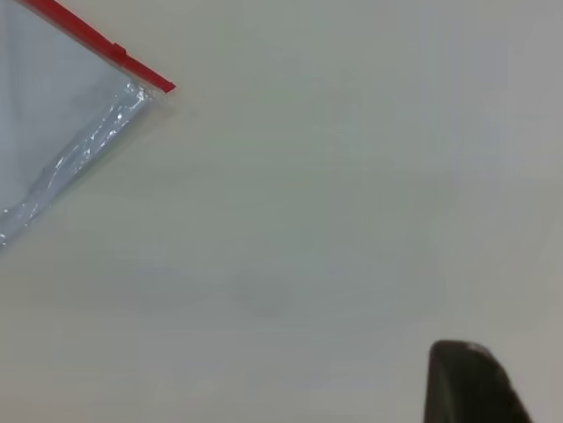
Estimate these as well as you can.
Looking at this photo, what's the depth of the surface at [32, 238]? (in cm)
50.0

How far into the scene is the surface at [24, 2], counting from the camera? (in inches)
23.1

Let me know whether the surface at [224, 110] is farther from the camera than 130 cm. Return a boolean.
false

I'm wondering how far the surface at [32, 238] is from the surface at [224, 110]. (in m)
0.157

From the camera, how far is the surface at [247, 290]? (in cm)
50.0

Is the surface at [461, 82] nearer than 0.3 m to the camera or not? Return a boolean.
false

